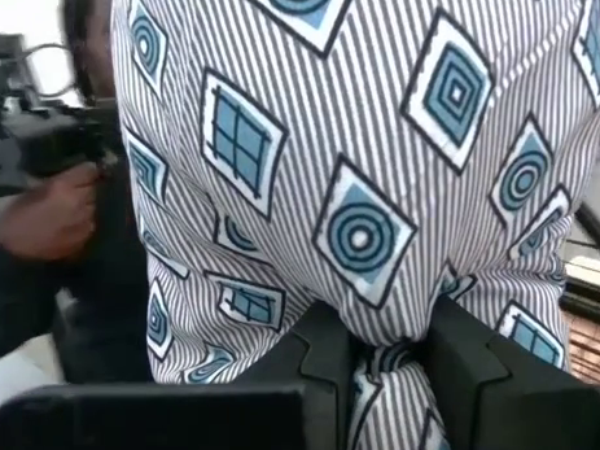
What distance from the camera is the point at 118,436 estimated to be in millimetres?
38

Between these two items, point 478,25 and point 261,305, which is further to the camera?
point 261,305

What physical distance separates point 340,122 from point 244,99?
17 mm

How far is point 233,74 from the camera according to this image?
0.227 feet

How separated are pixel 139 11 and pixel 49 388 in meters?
0.066

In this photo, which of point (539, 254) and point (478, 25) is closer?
point (478, 25)

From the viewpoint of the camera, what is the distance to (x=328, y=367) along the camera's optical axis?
6.2 centimetres

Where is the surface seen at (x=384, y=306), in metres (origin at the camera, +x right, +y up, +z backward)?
(0.015, -0.014, -0.072)

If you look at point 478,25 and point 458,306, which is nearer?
point 478,25

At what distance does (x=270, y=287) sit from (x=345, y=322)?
0.018 metres

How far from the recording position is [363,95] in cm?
6.4

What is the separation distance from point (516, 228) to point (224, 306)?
62 mm

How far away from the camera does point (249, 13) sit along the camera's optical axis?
0.066 meters

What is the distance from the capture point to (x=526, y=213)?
79 millimetres

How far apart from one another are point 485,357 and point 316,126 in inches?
1.77

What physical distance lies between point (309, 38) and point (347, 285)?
1.60 inches

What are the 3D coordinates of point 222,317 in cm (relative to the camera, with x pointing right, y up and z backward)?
(-1.6, -2.0, -9.1)

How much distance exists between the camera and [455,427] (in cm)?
6.6

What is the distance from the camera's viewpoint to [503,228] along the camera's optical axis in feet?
0.256

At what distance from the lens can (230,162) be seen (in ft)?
0.242

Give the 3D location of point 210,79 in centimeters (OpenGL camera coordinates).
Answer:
(-1.5, 2.4, -7.1)
